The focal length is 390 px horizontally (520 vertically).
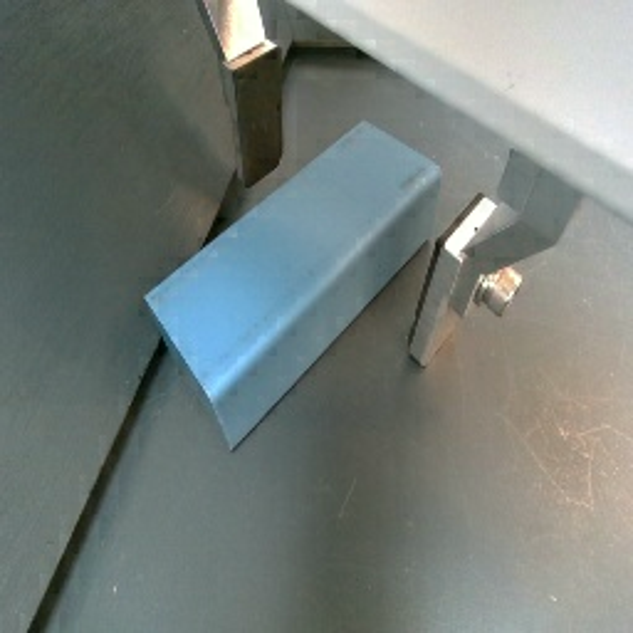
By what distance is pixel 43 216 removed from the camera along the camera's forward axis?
0.383 ft

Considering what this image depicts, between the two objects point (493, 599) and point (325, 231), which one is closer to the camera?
point (493, 599)

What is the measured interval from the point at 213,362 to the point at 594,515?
0.352 ft

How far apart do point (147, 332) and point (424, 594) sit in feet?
0.34

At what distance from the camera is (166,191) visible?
150 mm

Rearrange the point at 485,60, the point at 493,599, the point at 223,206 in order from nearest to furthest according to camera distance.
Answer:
the point at 485,60 < the point at 493,599 < the point at 223,206

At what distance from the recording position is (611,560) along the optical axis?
0.10m

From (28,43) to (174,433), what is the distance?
107 millimetres

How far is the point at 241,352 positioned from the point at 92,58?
0.10 meters

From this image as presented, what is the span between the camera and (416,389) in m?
0.13

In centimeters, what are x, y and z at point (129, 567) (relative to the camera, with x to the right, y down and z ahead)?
(-5.0, 5.2, 10.6)

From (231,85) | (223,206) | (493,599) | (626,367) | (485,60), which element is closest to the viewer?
(485,60)

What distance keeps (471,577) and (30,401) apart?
122 millimetres

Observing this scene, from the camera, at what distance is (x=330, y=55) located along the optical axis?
24.4 centimetres

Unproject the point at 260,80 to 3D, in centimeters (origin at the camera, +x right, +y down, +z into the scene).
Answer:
(-1.9, -7.0, 15.1)

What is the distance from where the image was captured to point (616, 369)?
0.12 meters

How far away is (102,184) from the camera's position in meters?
0.13

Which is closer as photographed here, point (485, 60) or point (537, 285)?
point (485, 60)

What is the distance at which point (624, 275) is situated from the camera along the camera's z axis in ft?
0.46

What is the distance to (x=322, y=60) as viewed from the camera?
24.0 cm

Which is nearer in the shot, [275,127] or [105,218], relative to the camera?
[105,218]

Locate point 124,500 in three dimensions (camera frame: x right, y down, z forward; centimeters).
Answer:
(-5.5, 4.1, 11.6)

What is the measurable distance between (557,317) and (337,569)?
3.92 inches
